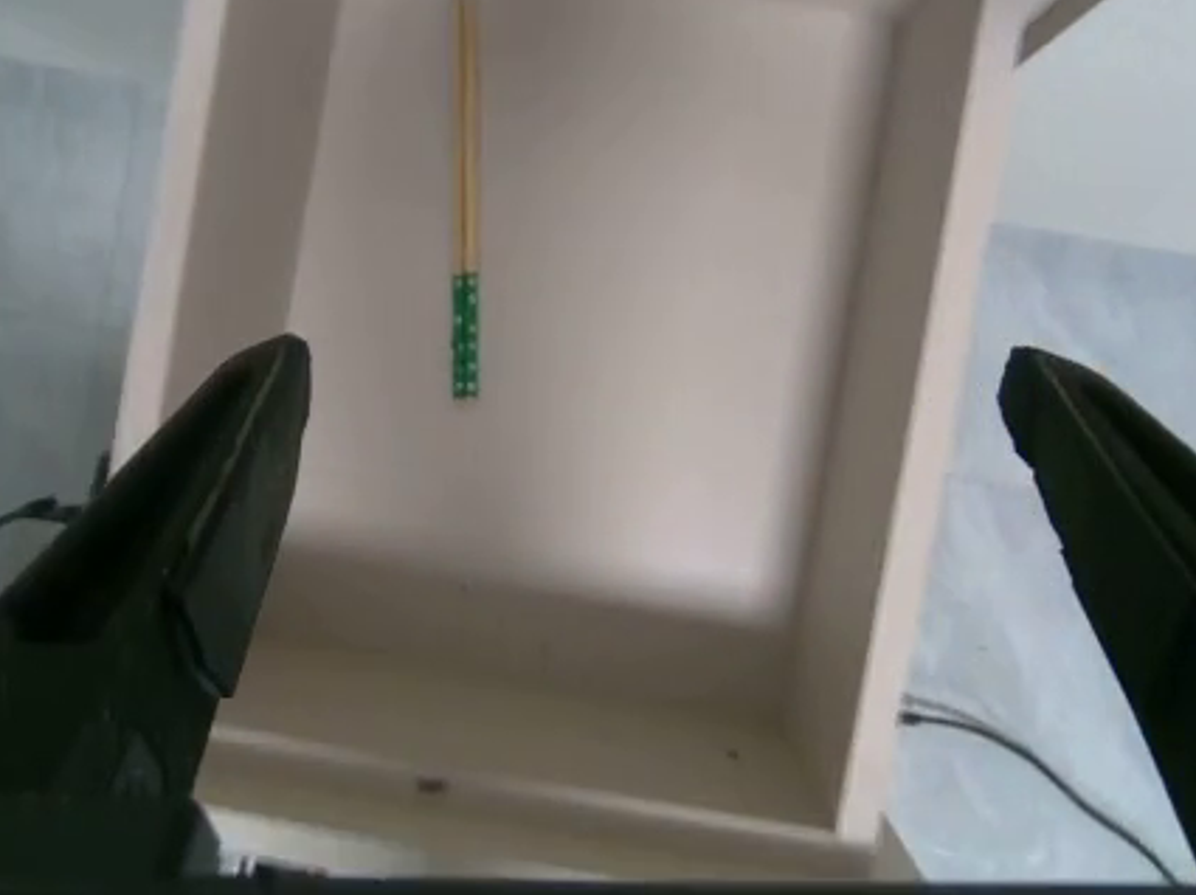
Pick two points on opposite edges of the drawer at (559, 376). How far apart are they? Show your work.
True size: about 36.3 cm
Opposite edges: (139, 309), (951, 440)
Apparent size = sqrt((951 - 139)^2 + (440 - 309)^2) = 822 px
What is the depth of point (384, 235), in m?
0.533
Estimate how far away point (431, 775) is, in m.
0.417
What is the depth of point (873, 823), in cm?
41.2
